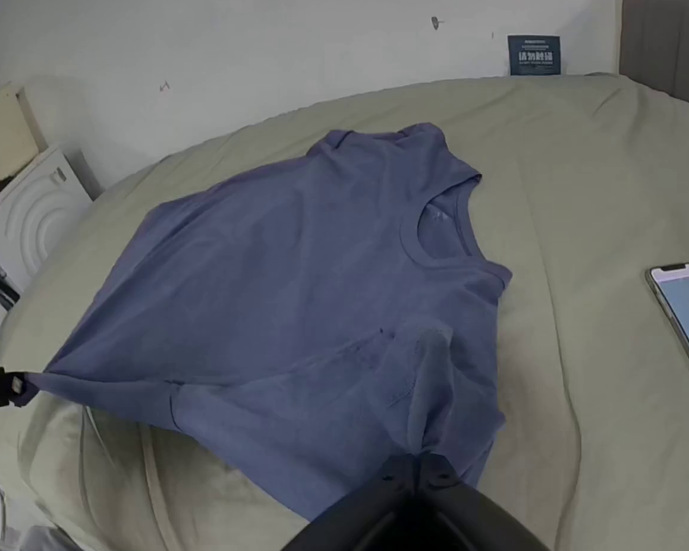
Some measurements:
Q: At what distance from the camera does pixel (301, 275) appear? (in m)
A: Maybe 0.338 m.
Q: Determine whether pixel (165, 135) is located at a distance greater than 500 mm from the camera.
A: Yes.
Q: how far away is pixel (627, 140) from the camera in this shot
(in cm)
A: That's 38.5 cm.
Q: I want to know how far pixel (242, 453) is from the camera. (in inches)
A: That's 7.9 in.
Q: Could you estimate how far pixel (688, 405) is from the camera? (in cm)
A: 14.4 cm, roughly.
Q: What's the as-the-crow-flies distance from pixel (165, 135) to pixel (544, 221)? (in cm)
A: ~144.8 cm
